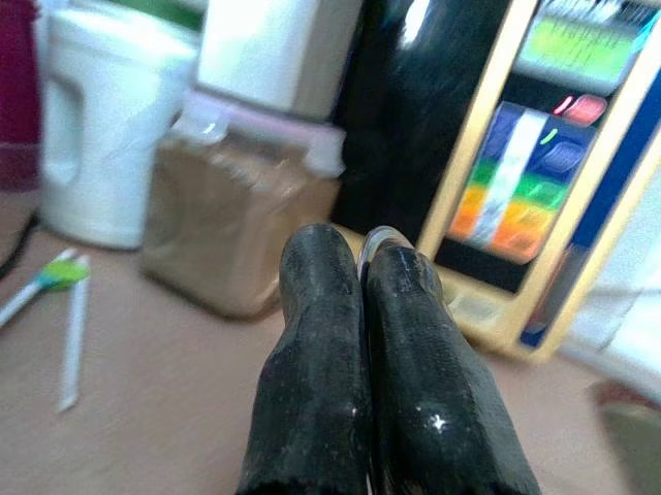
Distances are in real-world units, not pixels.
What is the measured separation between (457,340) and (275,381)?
28 millimetres

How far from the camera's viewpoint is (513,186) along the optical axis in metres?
0.31

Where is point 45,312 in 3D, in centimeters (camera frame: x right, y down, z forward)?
(-17.5, 4.0, 25.1)

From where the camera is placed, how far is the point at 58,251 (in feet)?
1.04

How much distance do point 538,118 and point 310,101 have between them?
6.55 inches

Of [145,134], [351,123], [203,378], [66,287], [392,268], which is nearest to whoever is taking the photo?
[392,268]

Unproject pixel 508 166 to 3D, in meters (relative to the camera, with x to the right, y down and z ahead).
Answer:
(0.131, -0.061, 0.312)

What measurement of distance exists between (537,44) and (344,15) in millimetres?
138

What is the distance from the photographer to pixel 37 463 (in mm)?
171

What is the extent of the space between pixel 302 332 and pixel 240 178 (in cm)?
21.5

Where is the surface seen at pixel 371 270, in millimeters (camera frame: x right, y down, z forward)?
(8, 5, 86)

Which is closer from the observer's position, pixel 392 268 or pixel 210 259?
pixel 392 268

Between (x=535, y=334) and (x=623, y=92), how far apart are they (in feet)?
0.62

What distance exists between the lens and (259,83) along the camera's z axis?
0.901 feet

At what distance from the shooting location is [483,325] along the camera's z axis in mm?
347

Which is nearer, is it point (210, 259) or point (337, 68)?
point (210, 259)

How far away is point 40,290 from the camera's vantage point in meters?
0.26

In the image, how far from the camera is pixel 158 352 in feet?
0.82

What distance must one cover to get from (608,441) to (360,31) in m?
0.37

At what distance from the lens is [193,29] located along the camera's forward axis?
30.4 centimetres

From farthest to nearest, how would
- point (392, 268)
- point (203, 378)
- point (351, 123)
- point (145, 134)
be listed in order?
point (351, 123)
point (145, 134)
point (203, 378)
point (392, 268)

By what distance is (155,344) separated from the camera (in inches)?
10.09

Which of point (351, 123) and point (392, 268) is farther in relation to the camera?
point (351, 123)
